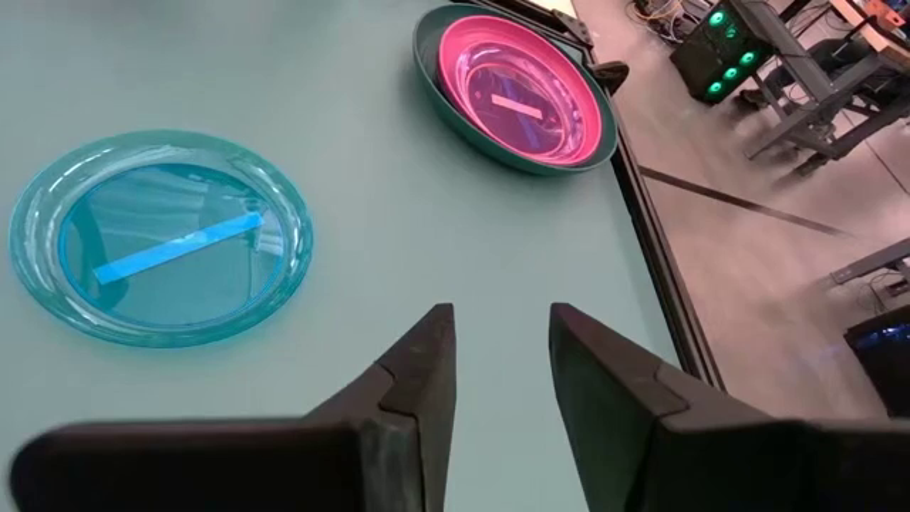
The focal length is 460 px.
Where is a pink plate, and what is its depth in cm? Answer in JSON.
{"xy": [514, 84], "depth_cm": 50.1}
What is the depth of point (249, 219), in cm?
31.5
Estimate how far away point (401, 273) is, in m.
0.350
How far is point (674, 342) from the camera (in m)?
0.440
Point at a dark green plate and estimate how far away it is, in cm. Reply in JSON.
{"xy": [459, 121], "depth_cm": 43.2}
